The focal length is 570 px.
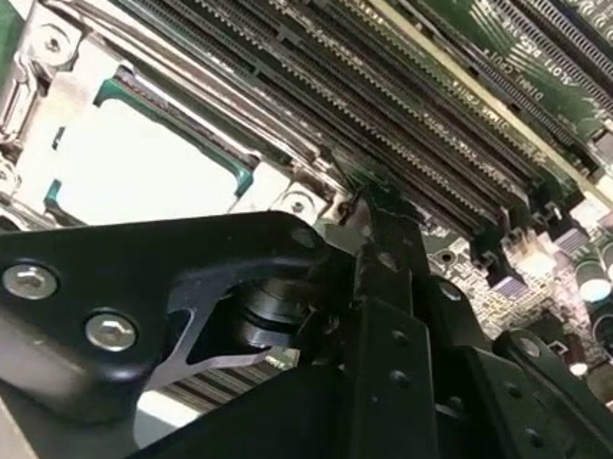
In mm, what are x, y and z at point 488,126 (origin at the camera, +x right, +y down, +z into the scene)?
(44, -24, 134)

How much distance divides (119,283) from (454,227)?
98 millimetres

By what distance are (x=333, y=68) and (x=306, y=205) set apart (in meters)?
0.038

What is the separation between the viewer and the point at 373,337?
0.284 feet

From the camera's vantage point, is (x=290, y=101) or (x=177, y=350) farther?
(x=290, y=101)

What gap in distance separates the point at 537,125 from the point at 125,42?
0.098 m

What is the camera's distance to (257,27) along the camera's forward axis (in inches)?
5.08

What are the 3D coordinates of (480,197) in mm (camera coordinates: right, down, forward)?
(44, -8, 144)

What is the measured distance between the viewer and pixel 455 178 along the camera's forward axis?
14.2 cm

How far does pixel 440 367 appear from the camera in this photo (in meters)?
0.101

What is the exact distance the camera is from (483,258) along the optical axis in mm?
143

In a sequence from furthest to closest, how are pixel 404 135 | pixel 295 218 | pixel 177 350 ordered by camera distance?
pixel 404 135
pixel 295 218
pixel 177 350

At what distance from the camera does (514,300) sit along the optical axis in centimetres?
16.6

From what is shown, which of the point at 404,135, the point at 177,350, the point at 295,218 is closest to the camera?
the point at 177,350

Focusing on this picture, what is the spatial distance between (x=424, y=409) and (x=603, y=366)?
126 mm

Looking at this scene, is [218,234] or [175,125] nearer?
[218,234]

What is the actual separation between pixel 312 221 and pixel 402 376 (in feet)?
0.258

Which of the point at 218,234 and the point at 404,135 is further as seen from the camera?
the point at 404,135

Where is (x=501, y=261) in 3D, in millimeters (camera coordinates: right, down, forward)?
(49, 8, 141)

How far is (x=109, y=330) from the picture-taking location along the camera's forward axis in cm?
7.1

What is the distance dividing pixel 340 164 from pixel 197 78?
41 mm

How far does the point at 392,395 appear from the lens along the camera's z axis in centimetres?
7.6

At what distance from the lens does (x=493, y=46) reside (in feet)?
0.408
